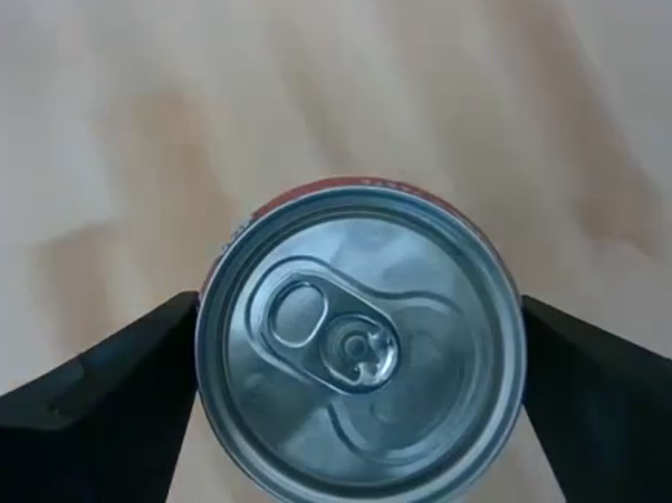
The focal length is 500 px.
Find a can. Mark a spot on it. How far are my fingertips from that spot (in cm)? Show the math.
Where the fingertips would meet: pixel (355, 317), depth ≈ 11.0 cm
Can: pixel (361, 331), depth ≈ 8.2 cm
Ahead = object depth − fingertip depth = 8.2 − 11.0 = -2.8 cm
Right of the fingertips ≈ -0.2 cm
Down from the fingertips ≈ -0.2 cm
Straight-line distance = √(ahead² + right² + down²) = √((-2.8)² + (-0.2)² + (-0.2)²) = 2.8 cm
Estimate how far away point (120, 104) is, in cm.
21.8
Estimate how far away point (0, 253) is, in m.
0.21
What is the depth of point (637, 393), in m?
0.07
